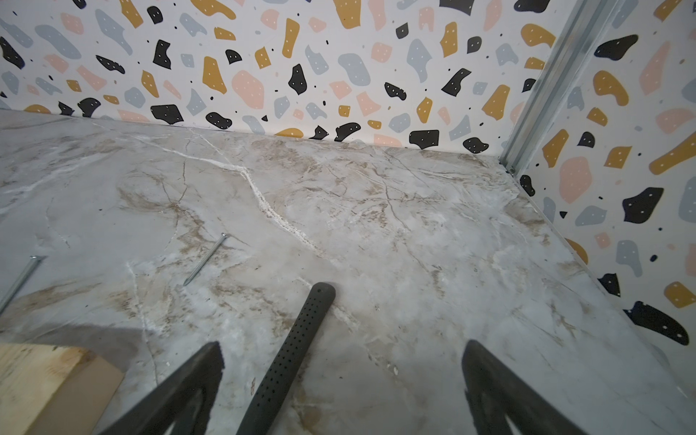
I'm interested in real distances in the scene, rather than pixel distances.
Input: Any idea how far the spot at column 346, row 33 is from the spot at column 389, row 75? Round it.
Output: ~9cm.
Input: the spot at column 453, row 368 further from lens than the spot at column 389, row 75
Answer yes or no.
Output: No.
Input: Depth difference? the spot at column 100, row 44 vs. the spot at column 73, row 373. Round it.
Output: ~28cm.
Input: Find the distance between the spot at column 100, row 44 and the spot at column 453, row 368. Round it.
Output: ~66cm.
